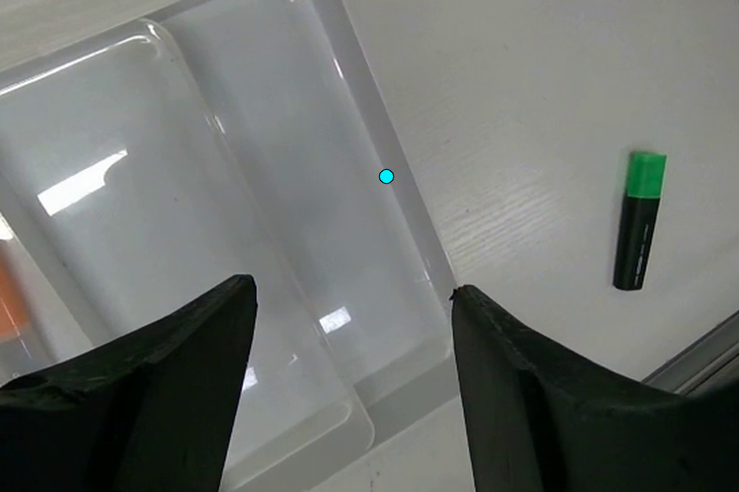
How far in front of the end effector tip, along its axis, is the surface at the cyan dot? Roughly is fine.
151mm

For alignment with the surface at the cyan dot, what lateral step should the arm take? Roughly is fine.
13mm right

